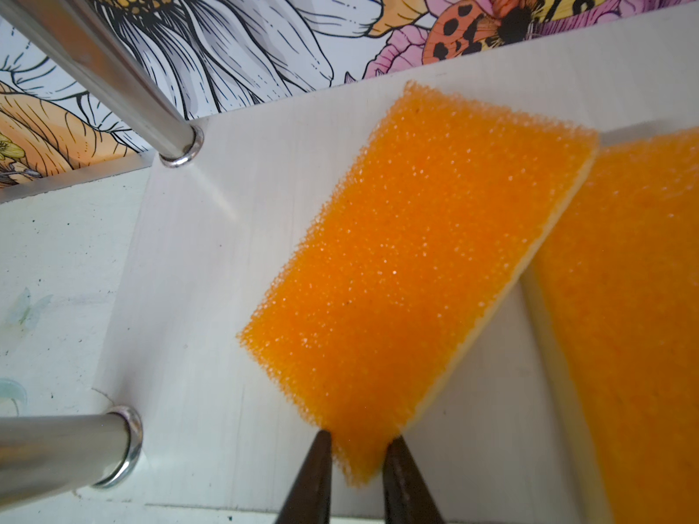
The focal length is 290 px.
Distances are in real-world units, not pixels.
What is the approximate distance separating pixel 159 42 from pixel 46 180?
0.259 meters

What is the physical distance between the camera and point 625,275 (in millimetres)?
89

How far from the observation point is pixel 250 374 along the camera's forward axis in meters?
0.130

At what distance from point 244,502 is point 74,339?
23.3 centimetres

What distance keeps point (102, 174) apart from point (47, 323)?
16.6 cm

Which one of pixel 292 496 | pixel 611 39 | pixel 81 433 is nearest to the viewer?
pixel 292 496

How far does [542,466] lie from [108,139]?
438mm

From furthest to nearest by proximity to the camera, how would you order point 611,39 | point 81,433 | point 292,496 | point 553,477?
point 611,39 → point 81,433 → point 553,477 → point 292,496

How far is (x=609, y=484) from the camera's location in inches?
2.94

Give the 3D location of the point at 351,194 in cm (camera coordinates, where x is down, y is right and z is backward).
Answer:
(-2.5, 0.1, -11.7)

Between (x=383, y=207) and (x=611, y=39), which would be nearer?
(x=383, y=207)

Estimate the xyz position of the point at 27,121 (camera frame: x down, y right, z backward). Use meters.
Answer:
(-0.129, -0.315, -0.302)

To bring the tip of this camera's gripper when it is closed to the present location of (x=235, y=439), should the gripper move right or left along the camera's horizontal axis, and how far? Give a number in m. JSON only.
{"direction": "left", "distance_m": 0.051}

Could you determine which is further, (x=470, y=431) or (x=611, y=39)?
(x=611, y=39)

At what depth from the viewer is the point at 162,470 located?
0.406ft

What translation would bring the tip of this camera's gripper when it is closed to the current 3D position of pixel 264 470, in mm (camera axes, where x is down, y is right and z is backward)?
(23, -37, -21)

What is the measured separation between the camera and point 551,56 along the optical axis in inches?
6.00

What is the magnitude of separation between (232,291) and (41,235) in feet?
0.989

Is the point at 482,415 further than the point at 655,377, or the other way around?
the point at 482,415

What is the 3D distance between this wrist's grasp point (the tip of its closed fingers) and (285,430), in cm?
4.0

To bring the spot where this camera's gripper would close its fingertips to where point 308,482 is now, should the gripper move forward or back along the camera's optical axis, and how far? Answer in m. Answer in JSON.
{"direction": "back", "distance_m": 0.024}

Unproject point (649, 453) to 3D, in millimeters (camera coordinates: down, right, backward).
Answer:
(47, 80, -74)

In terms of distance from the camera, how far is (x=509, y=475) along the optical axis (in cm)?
9.6

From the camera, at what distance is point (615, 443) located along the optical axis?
0.249 ft

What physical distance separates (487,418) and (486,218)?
67 mm

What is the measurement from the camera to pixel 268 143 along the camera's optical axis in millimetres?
181

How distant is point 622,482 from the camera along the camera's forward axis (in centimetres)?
7.3
